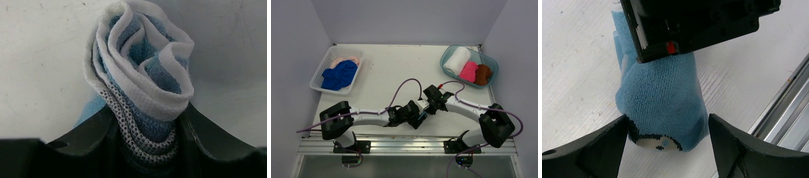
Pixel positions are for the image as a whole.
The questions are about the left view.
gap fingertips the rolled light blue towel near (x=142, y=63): 1.4 inches
